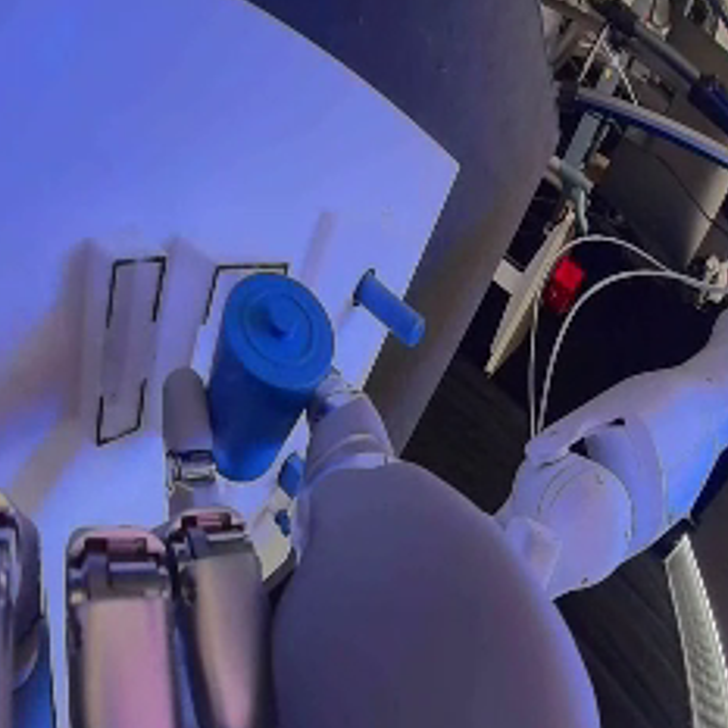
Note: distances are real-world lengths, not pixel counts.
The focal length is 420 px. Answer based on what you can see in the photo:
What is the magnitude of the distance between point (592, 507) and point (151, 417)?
294 mm

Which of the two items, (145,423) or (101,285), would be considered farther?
(145,423)

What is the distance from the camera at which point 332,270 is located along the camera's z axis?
8.99 inches

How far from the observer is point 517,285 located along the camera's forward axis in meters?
1.53

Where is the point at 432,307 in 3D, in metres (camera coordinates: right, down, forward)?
(0.075, -0.050, 0.466)

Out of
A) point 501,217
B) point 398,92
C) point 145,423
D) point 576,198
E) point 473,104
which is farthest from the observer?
point 576,198

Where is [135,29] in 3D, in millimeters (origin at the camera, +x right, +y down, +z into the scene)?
(-53, -72, 88)

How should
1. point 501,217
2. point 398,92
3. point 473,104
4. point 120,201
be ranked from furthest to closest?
point 501,217, point 473,104, point 398,92, point 120,201

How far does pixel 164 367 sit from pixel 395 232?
0.595 ft

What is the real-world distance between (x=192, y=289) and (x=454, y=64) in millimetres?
211

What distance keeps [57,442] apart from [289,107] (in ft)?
0.42

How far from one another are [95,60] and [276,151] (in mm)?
77

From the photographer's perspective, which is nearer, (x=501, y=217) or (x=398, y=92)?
(x=398, y=92)

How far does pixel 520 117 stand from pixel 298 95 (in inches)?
13.52

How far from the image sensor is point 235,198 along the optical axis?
0.15 metres

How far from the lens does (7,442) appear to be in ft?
0.32

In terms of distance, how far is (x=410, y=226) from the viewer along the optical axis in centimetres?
29.8

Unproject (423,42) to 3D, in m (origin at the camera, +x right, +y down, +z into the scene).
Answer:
(0.035, -0.137, 0.208)

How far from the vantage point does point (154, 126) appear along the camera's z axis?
10.5cm

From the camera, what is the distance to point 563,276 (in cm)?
178.4

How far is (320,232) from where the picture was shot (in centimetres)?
20.3

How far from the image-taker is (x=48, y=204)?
8.6cm

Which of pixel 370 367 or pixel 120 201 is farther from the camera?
pixel 370 367
